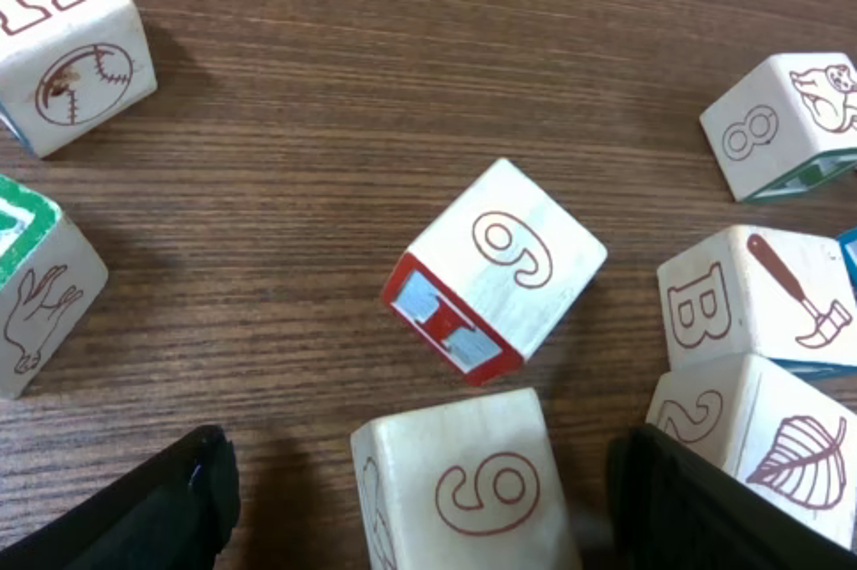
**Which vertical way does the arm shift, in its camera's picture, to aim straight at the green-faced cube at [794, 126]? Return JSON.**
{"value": "up"}

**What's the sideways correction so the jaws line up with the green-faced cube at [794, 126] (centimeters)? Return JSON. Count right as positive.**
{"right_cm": 9.5}

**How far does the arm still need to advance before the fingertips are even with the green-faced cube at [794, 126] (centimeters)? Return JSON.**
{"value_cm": 7.7}

